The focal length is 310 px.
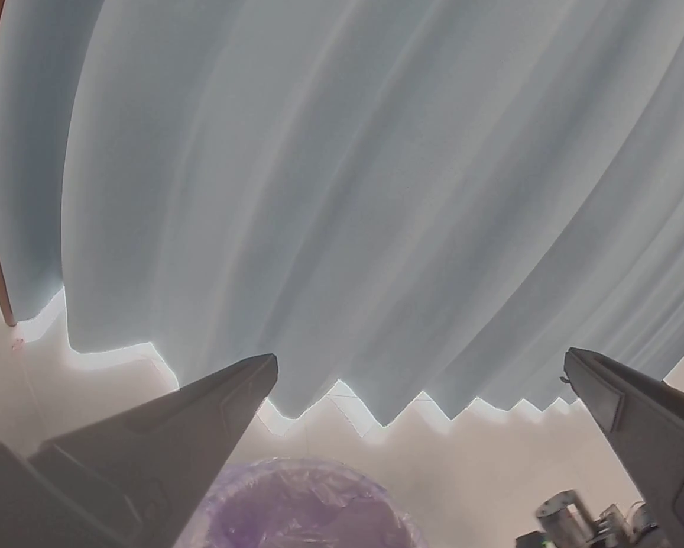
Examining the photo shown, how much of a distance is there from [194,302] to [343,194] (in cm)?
24.5

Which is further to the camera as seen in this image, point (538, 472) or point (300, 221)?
point (538, 472)

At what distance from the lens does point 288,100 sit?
243 mm

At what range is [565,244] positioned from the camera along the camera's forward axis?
0.490 m

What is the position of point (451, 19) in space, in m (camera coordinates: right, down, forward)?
(0.112, -0.285, 0.254)

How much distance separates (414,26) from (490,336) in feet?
1.993

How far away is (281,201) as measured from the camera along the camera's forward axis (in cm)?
32.8

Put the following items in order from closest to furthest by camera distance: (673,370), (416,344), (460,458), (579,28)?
(579,28)
(416,344)
(460,458)
(673,370)

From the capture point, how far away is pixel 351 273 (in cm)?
40.8

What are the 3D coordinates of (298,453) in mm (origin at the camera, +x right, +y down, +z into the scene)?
(-93, 337, 560)

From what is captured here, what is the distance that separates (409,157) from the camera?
32.5 cm

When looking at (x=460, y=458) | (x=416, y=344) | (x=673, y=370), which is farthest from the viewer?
(x=673, y=370)

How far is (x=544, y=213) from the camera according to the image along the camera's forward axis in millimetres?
372

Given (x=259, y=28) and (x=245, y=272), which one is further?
(x=245, y=272)

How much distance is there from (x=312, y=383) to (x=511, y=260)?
0.373 metres

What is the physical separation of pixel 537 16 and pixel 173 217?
520mm

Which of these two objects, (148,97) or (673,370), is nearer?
(148,97)

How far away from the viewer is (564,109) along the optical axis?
0.315 meters

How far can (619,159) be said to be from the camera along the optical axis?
378mm

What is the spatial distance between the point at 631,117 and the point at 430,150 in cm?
31.1

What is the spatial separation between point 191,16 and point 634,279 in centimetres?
98.0

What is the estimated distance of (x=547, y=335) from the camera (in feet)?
2.120

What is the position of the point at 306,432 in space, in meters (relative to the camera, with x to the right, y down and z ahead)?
(-0.079, 0.315, 0.601)
